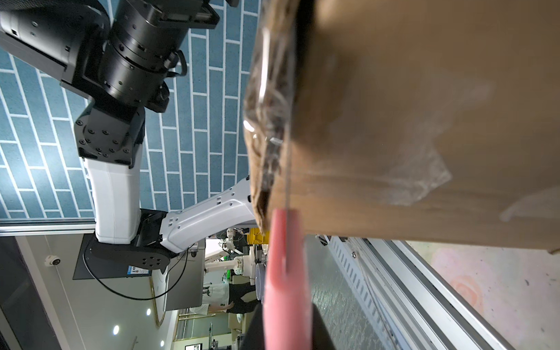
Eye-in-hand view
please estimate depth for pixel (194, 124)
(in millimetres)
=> 655 millimetres
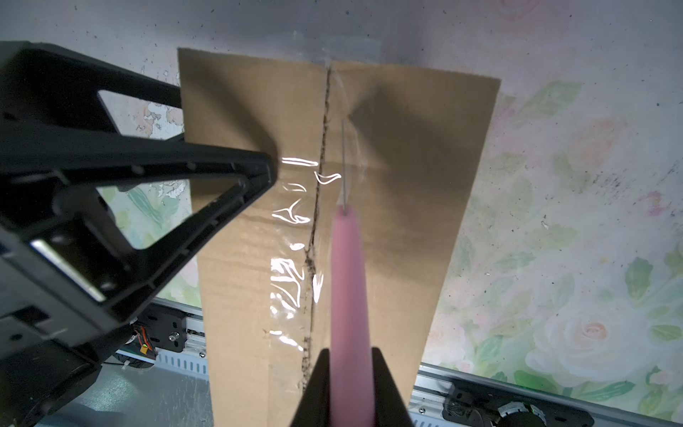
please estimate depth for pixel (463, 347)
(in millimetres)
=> 332 millimetres
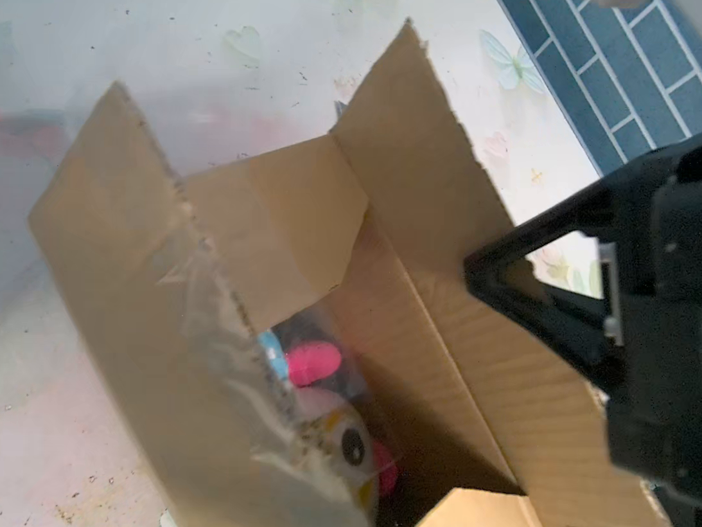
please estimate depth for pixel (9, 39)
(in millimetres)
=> 354 millimetres
